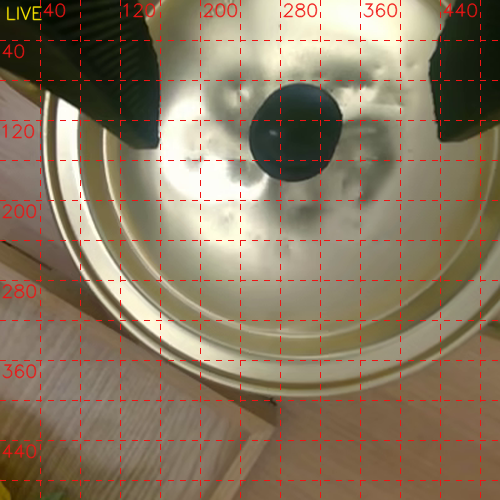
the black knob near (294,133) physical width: 2.6 cm
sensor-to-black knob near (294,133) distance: 14.2 cm
